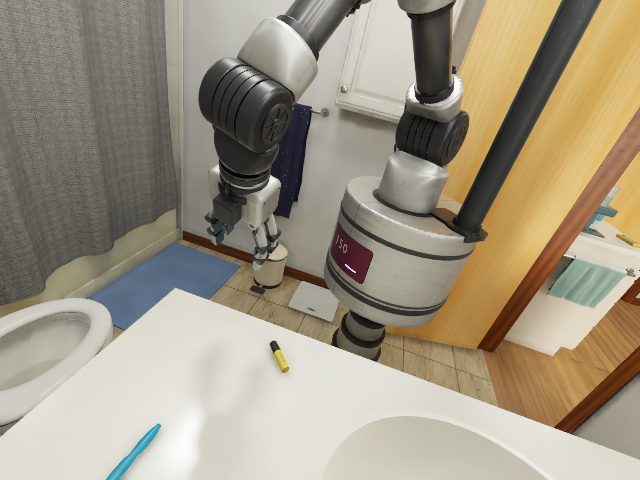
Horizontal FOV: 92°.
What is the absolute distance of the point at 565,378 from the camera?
1966 millimetres

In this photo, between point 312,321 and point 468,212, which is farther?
point 312,321

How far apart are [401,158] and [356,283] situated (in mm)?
301

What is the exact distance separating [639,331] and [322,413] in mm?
3540

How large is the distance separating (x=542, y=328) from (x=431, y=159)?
2.040 meters

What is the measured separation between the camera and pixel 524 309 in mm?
1841

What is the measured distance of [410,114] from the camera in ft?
2.087

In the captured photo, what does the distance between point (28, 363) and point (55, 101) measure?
100.0 cm

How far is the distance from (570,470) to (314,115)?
1687mm

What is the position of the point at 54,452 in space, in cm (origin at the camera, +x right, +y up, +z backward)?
(-33.8, -27.0, -39.1)

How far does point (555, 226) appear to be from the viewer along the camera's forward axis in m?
1.552

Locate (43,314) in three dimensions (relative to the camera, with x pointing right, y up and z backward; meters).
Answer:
(-0.948, -0.255, -1.055)

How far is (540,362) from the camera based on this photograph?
6.708 ft

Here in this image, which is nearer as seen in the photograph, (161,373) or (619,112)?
(161,373)

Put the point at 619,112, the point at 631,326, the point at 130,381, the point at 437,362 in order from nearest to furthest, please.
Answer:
1. the point at 130,381
2. the point at 619,112
3. the point at 437,362
4. the point at 631,326

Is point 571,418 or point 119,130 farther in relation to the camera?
point 119,130

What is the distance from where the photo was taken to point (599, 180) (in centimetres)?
145.8

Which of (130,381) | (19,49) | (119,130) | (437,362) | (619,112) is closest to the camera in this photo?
(130,381)

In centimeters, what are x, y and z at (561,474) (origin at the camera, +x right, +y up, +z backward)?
(40.2, -39.0, -51.2)

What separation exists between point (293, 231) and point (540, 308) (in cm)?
169.3

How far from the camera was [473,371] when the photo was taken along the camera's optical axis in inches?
72.65

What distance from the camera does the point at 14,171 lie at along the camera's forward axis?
113.0 cm

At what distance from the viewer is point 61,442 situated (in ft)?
1.318
